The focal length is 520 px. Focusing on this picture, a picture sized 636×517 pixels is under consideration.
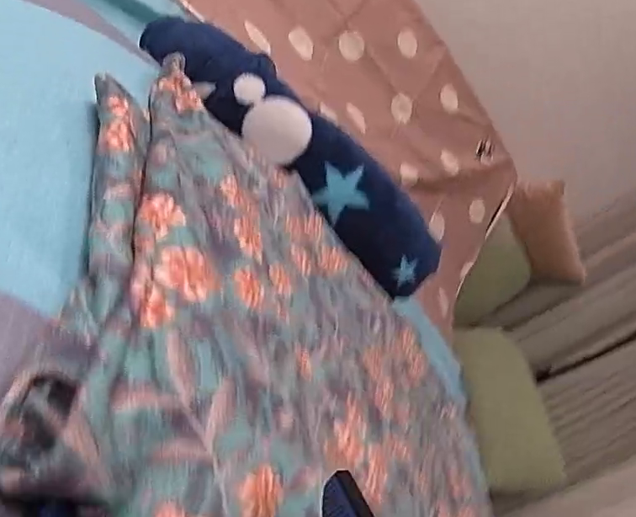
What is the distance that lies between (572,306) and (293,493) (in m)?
1.773

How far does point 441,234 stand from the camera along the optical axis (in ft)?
4.458

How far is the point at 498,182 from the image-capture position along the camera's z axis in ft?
4.911

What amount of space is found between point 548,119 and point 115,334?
67.65 inches

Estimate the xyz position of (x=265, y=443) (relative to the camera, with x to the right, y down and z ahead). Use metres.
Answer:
(-0.016, 0.058, 0.155)

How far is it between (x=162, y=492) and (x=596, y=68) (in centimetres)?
181.2

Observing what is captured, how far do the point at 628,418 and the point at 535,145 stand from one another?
88.7 cm

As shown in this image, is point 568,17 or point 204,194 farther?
point 568,17

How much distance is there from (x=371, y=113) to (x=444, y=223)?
0.374 metres

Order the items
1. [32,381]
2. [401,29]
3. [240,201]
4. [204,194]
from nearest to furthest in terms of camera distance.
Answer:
[32,381] < [204,194] < [240,201] < [401,29]

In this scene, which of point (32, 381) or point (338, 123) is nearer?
point (32, 381)

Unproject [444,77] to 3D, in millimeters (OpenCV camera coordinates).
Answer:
(356, -492, 1318)

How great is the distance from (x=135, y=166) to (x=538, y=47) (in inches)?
61.48

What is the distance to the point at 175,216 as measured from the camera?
176 millimetres

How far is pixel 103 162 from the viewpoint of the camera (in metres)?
0.178

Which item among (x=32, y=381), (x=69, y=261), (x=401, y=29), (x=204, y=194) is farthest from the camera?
(x=401, y=29)

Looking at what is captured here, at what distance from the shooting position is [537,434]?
1.283 m

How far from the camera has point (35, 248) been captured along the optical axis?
0.453 feet

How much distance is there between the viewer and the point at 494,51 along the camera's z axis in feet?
4.549

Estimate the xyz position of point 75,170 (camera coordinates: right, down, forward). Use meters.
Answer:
(-0.089, -0.036, 0.179)

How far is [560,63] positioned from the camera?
1.438 metres

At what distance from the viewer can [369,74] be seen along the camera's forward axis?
3.821 feet

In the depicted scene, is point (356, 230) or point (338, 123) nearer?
point (356, 230)
